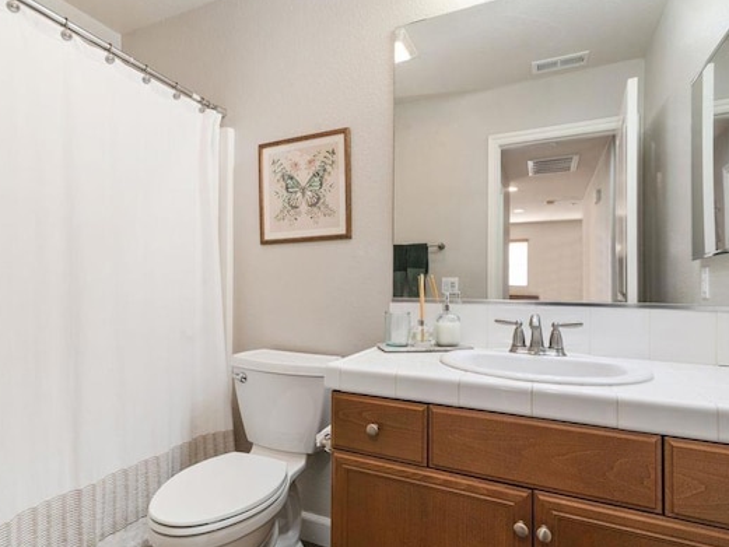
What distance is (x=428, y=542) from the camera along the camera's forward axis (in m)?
1.02

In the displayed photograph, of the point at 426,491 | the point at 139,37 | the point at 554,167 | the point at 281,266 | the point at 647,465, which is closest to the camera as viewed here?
the point at 647,465

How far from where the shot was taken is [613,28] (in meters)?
1.40

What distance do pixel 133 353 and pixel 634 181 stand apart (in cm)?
182

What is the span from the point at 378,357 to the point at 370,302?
16.9 inches

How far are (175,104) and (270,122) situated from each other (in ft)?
1.38

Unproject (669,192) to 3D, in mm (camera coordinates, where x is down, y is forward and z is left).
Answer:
(-248, 1324, -932)

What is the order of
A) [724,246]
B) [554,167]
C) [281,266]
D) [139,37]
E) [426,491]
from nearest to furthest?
1. [426,491]
2. [724,246]
3. [554,167]
4. [281,266]
5. [139,37]

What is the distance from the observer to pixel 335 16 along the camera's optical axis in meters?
1.76

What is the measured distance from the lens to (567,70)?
4.76 ft

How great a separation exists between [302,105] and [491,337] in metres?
1.28

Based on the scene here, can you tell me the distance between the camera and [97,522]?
1.30 meters

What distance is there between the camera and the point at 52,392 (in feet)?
3.88

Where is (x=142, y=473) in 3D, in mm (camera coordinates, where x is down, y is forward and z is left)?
(754, 1459, 840)

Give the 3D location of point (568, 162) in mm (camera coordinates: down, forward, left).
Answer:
(-377, 1453, -694)

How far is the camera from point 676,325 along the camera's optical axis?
129 cm

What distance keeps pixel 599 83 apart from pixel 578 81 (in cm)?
6

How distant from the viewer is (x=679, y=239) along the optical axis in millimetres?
1309

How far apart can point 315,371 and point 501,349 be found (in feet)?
2.22

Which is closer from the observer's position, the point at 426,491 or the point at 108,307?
the point at 426,491

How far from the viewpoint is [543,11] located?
148 centimetres

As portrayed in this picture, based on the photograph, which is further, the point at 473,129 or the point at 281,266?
the point at 281,266

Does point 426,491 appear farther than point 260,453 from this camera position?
No
